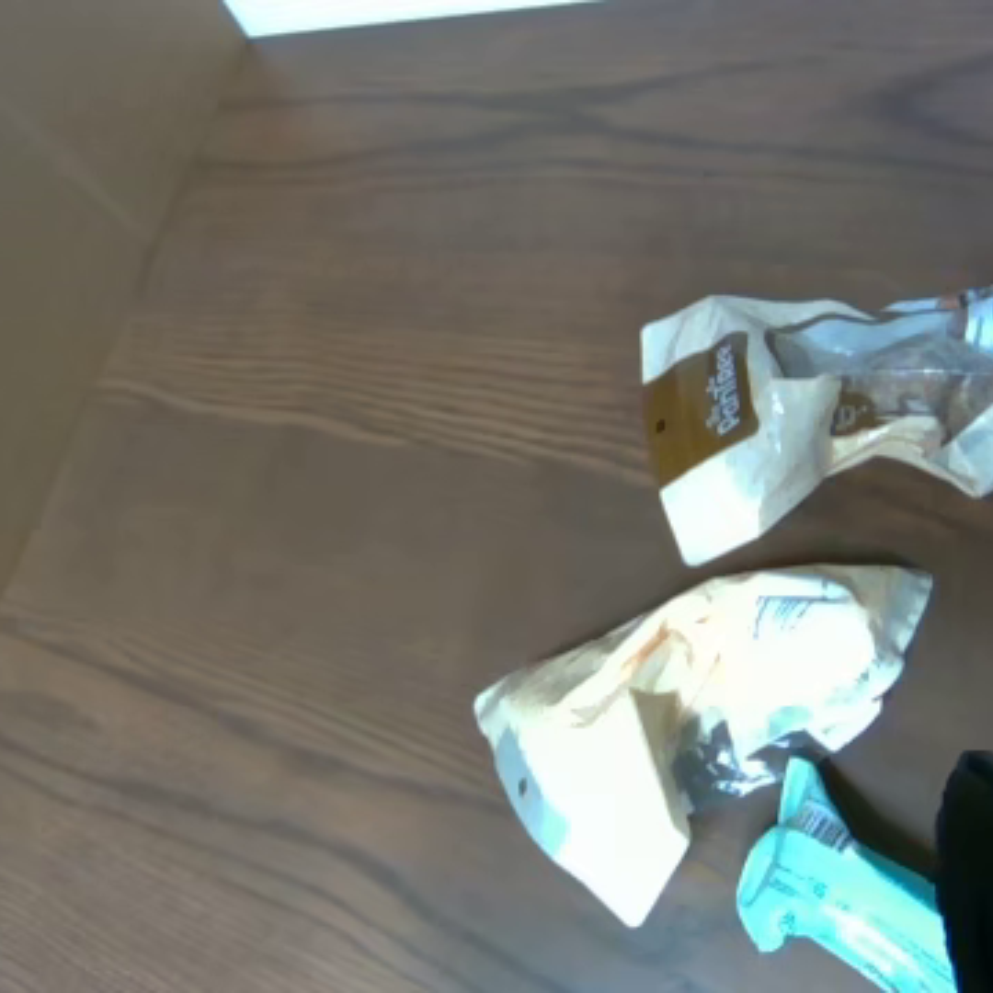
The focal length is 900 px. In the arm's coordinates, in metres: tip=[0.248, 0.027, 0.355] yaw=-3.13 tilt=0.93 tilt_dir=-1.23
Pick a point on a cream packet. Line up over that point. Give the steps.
Cream packet: pixel (649, 726)
Going straight down, the gripper lands at: (712, 869)
Error right in the picture ≈ -0.013 m
Error up in the picture ≈ 0.056 m
Picture right, in the arm's axes = (cos(yaw), sin(yaw)) = (cos(-3.13), sin(-3.13)) = (-1.000, -0.012)
Picture up, in the arm's axes = (-sin(yaw), cos(yaw)) = (0.012, -1.000)
Move = error right * picture right + error up * picture up = -0.013 * (-1.000, -0.012) + 0.056 * (0.012, -1.000) = (0.014, -0.056) m
Goal = tip + move = (0.248, 0.027) + (0.014, -0.056) = (0.262, -0.029) m
Distance to move = sqrt(0.014^2 + (-0.056)^2) = 0.058 m
Lined up to begin with (within 0.02 m)? 0.058 >= 0.02, so no
